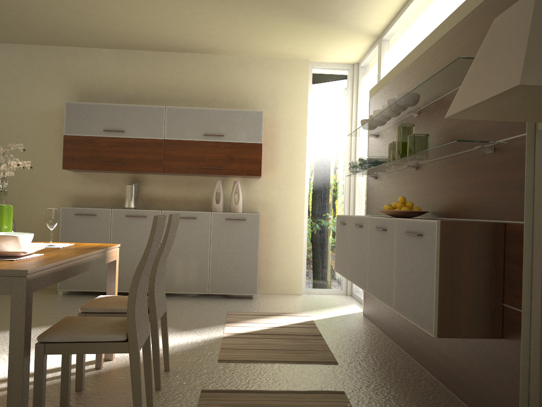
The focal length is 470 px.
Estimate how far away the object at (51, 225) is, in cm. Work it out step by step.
Edge pixels: (51, 208), (52, 247)
Physical span ~ 24.2 cm
Apparent span = sqrt((52 - 51)**2 + (247 - 208)**2) = 39 px
Depth = focal length * physical span / apparent span = 470 * 24.2 / 39 = 291.6 cm
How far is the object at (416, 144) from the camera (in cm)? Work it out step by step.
Edge pixels: (416, 133), (416, 153)
Physical span ~ 13.2 cm
Apparent span = 153 - 133 = 20 px
Depth = focal length * physical span / apparent span = 470 * 13.2 / 20 = 310.2 cm
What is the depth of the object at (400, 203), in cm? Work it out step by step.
Edge pixels: (383, 208), (421, 209)
Physical span ~ 26.3 cm
Apparent span = sqrt((421 - 383)**2 + (209 - 208)**2) = 38 px
Depth = focal length * physical span / apparent span = 470 * 26.3 / 38 = 325.3 cm
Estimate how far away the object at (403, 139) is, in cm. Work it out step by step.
Edge pixels: (405, 123), (404, 157)
Physical span ~ 23.9 cm
Apparent span = sqrt((405 - 404)**2 + (157 - 123)**2) = 34 px
Depth = focal length * physical span / apparent span = 470 * 23.9 / 34 = 330.4 cm
